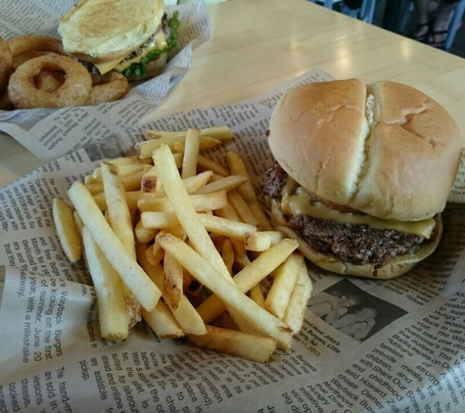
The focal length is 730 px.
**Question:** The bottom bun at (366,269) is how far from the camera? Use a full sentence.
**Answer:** The bottom bun at (366,269) has a depth from the camera of 40.9 cm.

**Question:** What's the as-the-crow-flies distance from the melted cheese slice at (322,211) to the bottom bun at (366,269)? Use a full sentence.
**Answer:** The segment joining the melted cheese slice at (322,211) and the bottom bun at (366,269) has a length of 4.0 cm.

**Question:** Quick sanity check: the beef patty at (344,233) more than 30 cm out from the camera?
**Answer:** Yes

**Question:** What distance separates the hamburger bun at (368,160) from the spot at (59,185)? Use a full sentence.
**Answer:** As the crow flies, the hamburger bun at (368,160) to the spot at (59,185) is 17.6 cm.

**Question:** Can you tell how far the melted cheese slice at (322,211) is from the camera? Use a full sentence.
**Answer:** As far as I can tell, the melted cheese slice at (322,211) is 41.2 cm from the camera.

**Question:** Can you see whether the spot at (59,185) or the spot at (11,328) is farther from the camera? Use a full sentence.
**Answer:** Comparing the spot at (11,328) and the spot at (59,185), the more distant object is the spot at (59,185).

